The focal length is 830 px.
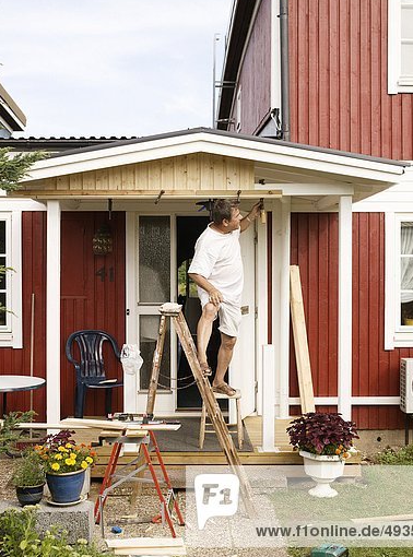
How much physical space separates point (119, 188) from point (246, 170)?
45.9 inches

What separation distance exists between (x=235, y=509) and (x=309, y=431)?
0.96 meters

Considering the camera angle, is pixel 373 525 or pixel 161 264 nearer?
pixel 373 525

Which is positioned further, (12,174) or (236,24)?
(236,24)

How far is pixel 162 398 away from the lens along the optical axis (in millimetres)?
9094

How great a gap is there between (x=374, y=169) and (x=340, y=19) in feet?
9.19

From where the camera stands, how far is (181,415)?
903 cm

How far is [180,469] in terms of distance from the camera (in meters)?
7.40

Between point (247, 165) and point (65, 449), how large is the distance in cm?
312

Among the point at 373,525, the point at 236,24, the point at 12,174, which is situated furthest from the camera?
the point at 236,24

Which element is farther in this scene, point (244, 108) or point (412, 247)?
point (244, 108)

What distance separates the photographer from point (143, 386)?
29.7 ft

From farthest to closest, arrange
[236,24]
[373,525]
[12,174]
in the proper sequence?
[236,24] > [373,525] > [12,174]

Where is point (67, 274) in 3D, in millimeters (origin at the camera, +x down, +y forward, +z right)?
(-43, 9354, -1576)

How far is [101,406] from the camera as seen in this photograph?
936cm

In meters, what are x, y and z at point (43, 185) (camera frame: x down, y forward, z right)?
(-0.85, 7.52, -1.49)

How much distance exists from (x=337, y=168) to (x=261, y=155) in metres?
0.69

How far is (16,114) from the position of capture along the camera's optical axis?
15.9 meters

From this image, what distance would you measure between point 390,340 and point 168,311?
354 cm

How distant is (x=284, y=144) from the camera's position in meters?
7.30

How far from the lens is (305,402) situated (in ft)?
28.0

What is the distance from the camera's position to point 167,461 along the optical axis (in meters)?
7.38

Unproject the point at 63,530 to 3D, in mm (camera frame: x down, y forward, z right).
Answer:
(1585, 5206, -897)
